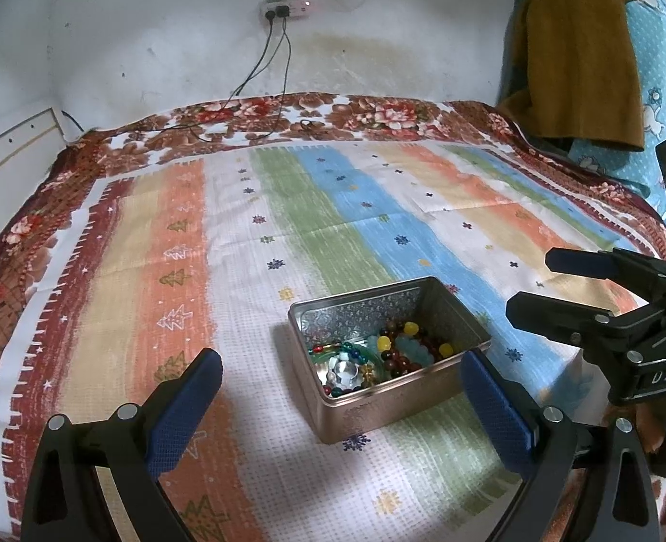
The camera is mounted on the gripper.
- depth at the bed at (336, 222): 46.4 centimetres
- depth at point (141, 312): 28.7 centimetres
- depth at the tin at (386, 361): 25.1 centimetres
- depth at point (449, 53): 104.1 centimetres
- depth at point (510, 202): 59.3 centimetres
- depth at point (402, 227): 46.3 centimetres
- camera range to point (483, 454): 19.0 centimetres
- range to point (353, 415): 17.9 centimetres
